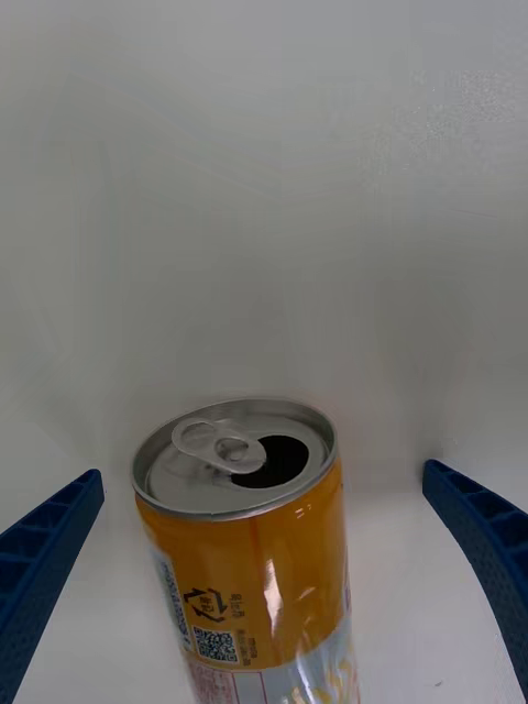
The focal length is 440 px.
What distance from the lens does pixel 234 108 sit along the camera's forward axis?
10.6 centimetres

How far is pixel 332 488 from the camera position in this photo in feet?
0.327

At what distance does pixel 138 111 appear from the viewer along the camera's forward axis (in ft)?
0.354

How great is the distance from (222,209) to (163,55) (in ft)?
0.125

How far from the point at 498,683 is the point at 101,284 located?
0.208m

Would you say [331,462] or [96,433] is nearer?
[331,462]

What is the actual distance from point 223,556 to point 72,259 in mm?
89

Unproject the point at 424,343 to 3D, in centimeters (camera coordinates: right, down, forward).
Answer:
(4.7, -0.3, 12.3)

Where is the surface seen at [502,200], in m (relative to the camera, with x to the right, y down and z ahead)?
(0.062, -0.039, 0.109)

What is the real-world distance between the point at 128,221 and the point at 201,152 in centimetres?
2.7

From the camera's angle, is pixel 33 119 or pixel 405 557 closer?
pixel 33 119

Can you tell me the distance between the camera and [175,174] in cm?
11.2

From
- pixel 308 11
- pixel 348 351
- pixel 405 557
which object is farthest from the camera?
pixel 405 557

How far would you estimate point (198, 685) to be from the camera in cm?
10.9

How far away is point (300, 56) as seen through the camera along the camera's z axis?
0.101 m

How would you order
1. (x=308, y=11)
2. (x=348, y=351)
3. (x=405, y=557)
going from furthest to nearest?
(x=405, y=557) > (x=348, y=351) > (x=308, y=11)

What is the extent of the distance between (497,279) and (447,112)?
0.044m

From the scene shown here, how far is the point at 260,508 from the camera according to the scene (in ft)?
0.286

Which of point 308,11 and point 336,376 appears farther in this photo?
point 336,376

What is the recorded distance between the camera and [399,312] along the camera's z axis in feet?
0.396

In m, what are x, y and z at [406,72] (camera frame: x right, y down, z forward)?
(0.035, -0.067, 0.101)

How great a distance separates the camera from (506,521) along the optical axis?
0.334 feet

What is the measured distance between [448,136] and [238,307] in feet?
0.224
